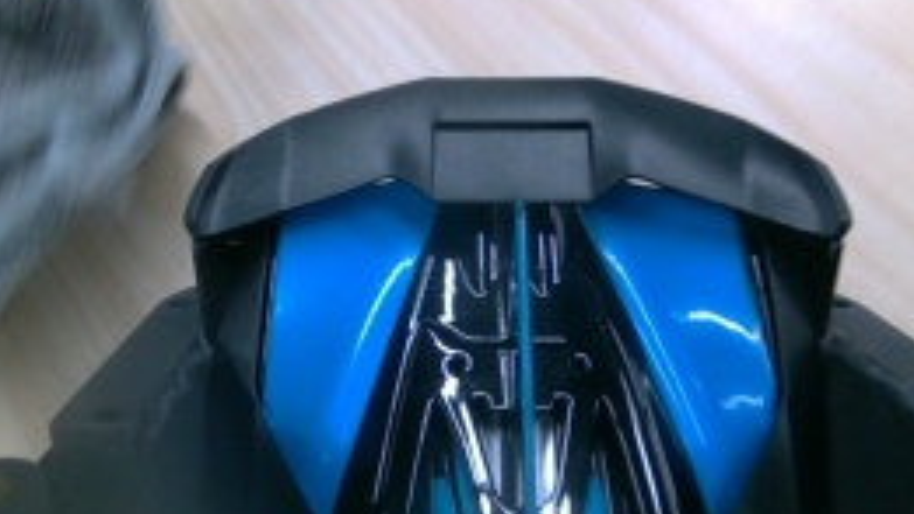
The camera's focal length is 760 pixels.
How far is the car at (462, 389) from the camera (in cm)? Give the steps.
Physical span ≈ 5.9 cm
Edge pixels: (222, 389), (814, 389)
Span in pixels = 814 − 222 = 592 px
Distance from the camera = focal length × physical span / span in pixels = 760 × 5.9 / 592 = 7.6 cm
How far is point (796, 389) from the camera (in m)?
0.075
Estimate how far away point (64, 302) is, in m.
0.171
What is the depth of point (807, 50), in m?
0.189
